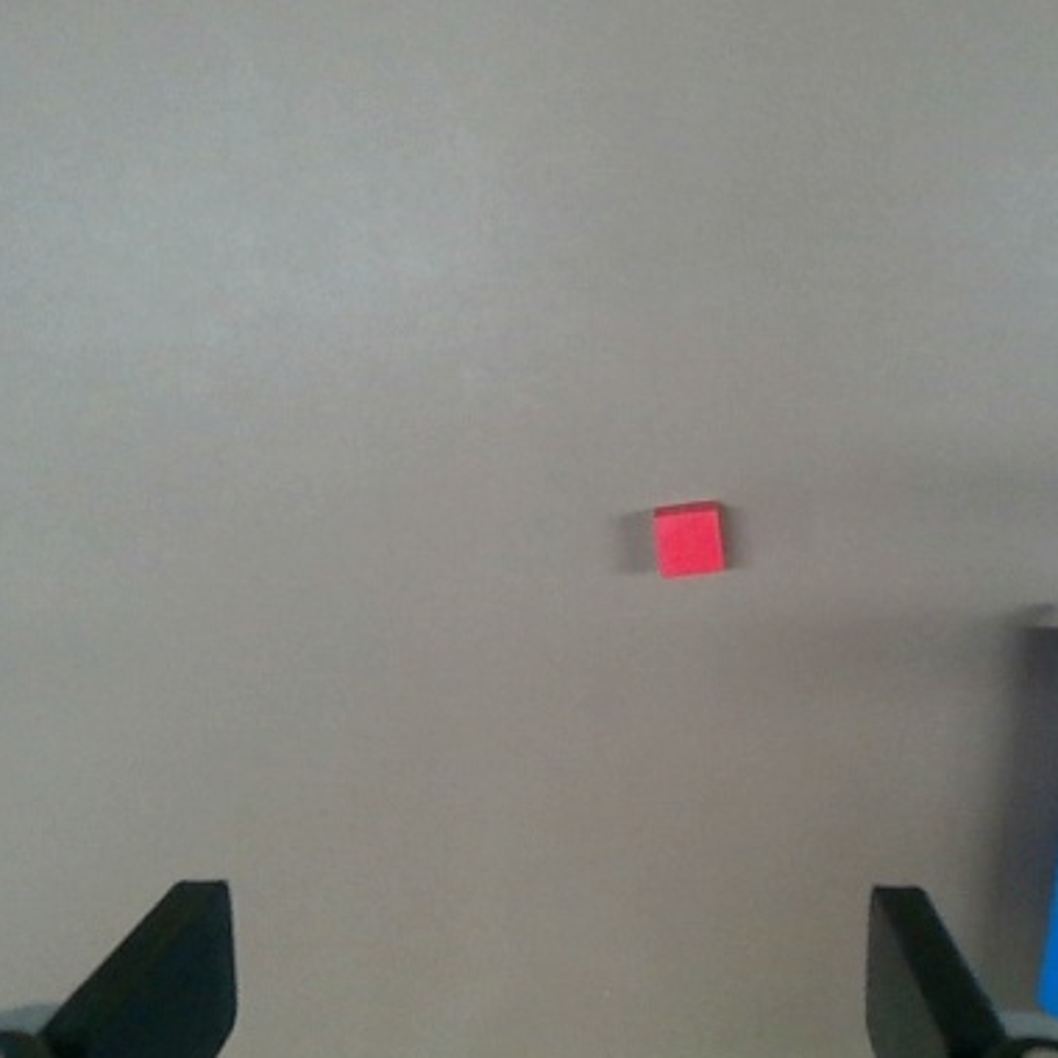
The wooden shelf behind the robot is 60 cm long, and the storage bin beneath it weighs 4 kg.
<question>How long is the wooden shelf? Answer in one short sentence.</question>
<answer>The wooden shelf is 60 cm long.</answer>
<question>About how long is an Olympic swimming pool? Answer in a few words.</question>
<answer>50 metres</answer>
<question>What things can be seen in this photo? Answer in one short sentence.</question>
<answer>A small red cube on a plain grey surface, two dark gripper fingers, and part of a blue object with a dark area beside it at the right edge.</answer>
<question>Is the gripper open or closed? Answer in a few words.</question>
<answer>It is open.</answer>
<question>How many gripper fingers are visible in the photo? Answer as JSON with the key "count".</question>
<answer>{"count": 2}</answer>
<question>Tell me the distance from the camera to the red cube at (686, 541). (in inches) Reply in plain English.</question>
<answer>The estimated depth of the red cube at (686, 541) from the camera is 23.9 inches.</answer>
